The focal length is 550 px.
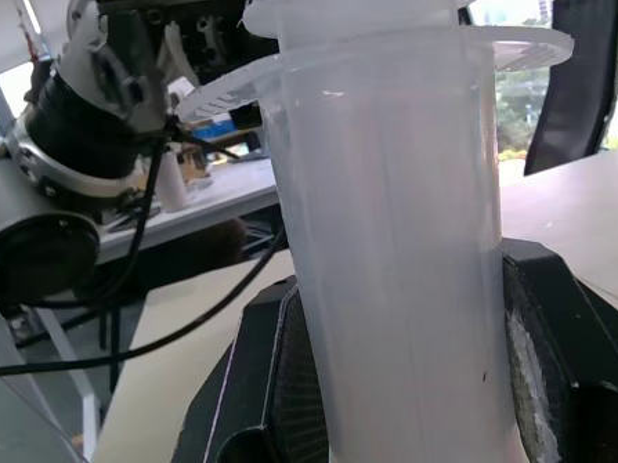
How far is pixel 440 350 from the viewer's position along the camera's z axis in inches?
3.09

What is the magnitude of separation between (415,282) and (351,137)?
0.86 inches

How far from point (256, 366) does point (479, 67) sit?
4.9 cm

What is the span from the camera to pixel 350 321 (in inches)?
3.09

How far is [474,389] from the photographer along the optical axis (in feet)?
0.27

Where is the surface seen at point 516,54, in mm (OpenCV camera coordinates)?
(31, -27, 81)

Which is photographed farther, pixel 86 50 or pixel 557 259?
pixel 86 50

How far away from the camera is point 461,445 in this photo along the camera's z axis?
3.26 inches

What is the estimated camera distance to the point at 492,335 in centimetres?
8.1

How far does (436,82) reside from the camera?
2.80 inches

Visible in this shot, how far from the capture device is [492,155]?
7.8cm

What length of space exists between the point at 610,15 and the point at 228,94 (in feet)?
3.46

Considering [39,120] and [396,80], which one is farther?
[39,120]

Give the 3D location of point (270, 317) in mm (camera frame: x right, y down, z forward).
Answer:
(-5, 12, 80)

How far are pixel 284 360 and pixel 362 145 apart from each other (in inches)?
1.17

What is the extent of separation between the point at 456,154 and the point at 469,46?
0.01m

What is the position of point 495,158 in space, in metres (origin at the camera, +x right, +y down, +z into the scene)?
(0.028, -0.011, 0.079)

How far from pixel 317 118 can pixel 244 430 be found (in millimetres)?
40

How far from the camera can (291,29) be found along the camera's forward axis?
0.08 m

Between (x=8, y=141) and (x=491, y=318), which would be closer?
(x=491, y=318)

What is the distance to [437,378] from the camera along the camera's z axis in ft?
0.26
